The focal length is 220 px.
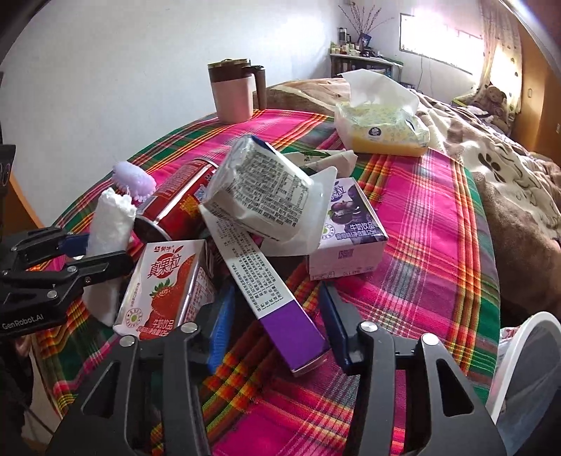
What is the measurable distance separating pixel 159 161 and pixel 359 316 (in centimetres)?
34.7

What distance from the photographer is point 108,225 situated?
118 mm

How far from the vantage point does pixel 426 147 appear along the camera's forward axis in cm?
24.1

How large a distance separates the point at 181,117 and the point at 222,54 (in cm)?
50.8

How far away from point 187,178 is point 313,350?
154 mm

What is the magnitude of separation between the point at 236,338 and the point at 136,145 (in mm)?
1268

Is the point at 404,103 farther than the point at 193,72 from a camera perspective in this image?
No

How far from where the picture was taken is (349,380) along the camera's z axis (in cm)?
9.7

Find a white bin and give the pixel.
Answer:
[526,372]

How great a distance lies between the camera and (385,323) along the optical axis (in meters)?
0.118

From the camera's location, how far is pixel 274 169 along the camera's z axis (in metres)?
0.110

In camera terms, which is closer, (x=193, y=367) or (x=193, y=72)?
(x=193, y=367)

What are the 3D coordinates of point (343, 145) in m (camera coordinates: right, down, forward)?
(0.100, -0.128, 0.286)

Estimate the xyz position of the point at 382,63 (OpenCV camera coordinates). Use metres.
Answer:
(1.081, -1.709, 1.463)

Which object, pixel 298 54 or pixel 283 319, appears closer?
pixel 283 319

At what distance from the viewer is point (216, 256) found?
14.5 cm

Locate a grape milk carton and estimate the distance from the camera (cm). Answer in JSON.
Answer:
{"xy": [351, 228], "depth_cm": 12.5}

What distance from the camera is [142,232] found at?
0.484 feet

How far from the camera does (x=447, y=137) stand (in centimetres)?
47.6
